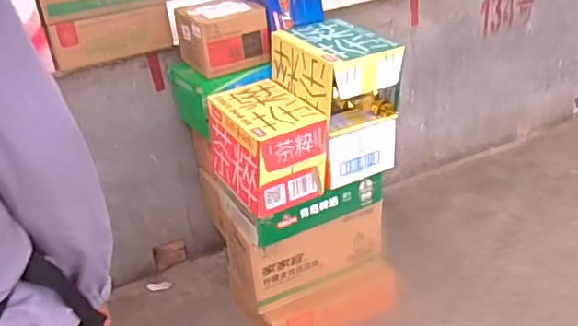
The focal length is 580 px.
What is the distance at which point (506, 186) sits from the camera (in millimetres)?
2338

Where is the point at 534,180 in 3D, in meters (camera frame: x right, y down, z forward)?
(0.993, 0.073, 2.368)

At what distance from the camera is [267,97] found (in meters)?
1.528

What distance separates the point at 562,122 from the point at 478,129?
472 mm

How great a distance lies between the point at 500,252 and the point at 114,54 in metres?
1.357

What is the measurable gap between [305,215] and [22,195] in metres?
1.002

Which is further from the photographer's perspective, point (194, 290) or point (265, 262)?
point (194, 290)

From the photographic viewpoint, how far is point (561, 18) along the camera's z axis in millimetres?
2397

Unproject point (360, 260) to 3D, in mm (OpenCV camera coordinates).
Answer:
(207, 281, 1694)

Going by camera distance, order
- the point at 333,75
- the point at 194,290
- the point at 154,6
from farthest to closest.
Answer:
the point at 194,290 > the point at 154,6 > the point at 333,75

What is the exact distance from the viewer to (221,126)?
1498 millimetres

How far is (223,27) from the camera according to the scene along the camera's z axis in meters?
1.558

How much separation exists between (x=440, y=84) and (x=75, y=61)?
4.363 feet

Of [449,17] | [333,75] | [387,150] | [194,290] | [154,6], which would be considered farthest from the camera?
[449,17]

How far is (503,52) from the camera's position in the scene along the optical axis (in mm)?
2333

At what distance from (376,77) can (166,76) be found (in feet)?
2.253

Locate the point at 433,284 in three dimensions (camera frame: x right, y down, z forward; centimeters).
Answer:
(45.7, 38.4, 185.6)

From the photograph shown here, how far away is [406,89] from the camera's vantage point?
2.203 metres

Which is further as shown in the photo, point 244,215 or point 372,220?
point 372,220

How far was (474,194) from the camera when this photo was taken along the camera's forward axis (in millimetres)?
2277

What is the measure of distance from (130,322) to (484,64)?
64.67 inches

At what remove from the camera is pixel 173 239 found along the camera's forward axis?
200.2 centimetres

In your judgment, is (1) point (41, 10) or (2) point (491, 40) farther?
(2) point (491, 40)
